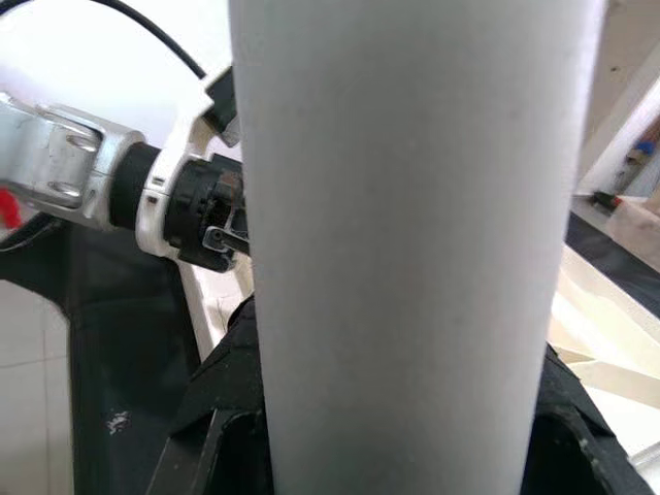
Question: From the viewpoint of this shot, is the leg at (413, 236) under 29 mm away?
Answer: no

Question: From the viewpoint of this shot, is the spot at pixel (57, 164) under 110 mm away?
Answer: no

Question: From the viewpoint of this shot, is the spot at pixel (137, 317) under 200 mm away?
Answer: no

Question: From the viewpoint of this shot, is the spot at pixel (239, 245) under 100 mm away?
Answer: no

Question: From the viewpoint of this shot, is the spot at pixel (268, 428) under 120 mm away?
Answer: yes

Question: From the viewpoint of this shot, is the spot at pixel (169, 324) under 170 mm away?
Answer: no

